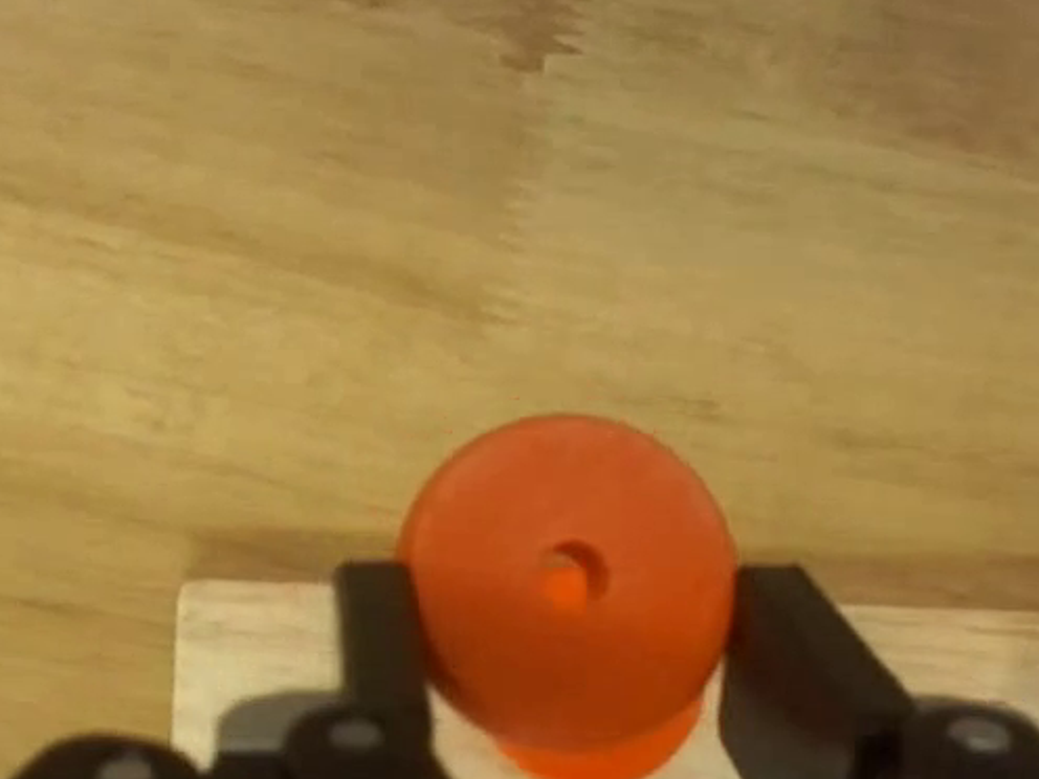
How wide do my fingers need to spread to hold the orange disc at <568, 539>? Reply in plain English. -> The physical width of the orange disc at <568, 539> comes out to 3.8 cm.
How far is the orange disc at <568, 539> from where the picture was taken? Reply in plain English. -> The photo places the orange disc at <568, 539> at a depth of 17.0 cm.
